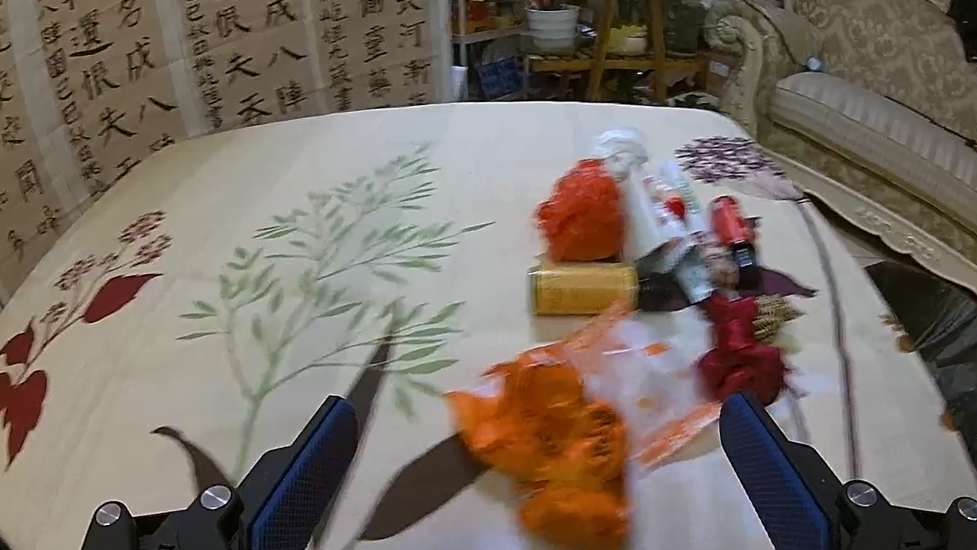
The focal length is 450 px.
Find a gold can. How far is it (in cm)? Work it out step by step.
Location: (558, 287)
Endpoints: (530, 288), (637, 288)
Size in the image = 637 - 530 = 107 px
True size ~ 5.3 cm
Distance = focal length * true size / size in the image = 450 * 5.3 / 107 = 22.3 cm
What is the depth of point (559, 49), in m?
1.17
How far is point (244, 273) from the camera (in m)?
0.26
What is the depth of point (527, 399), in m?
0.15
